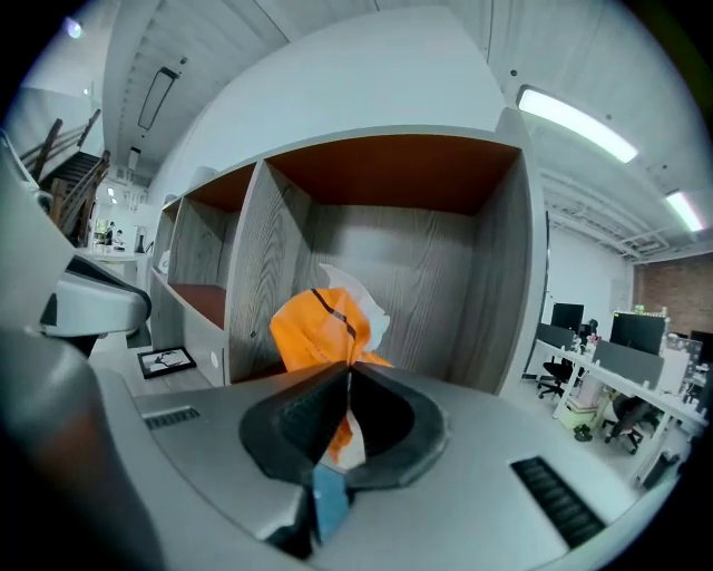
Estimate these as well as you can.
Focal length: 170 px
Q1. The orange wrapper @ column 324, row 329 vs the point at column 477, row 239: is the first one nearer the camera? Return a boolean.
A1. true

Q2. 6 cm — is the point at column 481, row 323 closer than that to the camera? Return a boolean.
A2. false

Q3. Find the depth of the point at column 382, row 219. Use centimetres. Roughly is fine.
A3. 24 cm

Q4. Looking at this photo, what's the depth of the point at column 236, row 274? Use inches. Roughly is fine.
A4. 6 in

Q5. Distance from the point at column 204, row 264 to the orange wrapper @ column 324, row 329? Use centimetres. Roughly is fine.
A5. 42 cm

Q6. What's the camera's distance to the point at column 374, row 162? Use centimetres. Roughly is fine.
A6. 14 cm

